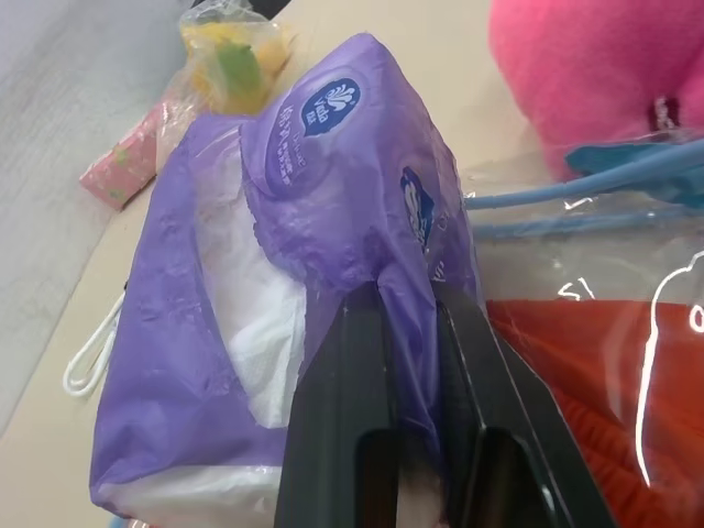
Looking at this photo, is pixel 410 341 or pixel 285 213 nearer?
pixel 410 341

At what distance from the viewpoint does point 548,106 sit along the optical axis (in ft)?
0.54

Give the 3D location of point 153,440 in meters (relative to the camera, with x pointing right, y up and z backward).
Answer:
(-0.047, -0.041, -0.101)

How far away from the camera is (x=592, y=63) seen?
0.14 meters

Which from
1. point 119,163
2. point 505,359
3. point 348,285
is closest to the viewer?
point 505,359

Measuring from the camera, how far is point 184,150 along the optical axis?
0.585 feet

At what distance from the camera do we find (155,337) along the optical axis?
12.2 centimetres

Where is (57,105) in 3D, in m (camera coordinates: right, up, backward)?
(-0.412, 0.226, -0.600)

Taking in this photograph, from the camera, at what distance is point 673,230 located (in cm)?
13.0

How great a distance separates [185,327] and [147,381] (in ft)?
0.06

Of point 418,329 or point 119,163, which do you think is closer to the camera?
point 418,329

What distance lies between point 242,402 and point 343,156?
64mm

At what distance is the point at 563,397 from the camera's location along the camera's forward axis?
114 mm

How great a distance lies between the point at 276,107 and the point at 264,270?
0.06m

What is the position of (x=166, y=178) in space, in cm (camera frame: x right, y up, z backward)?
(-7.5, 3.5, -17.4)

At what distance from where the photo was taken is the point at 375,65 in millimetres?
123

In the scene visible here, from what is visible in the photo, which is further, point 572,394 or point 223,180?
point 223,180

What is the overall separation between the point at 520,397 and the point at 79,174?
69.9cm

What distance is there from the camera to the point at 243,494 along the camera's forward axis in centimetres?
8.9

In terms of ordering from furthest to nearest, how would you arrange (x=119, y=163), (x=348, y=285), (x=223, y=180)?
(x=119, y=163) > (x=223, y=180) > (x=348, y=285)

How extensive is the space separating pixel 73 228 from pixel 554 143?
62.5cm

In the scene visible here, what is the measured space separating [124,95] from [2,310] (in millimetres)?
366

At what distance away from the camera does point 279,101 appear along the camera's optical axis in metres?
0.15
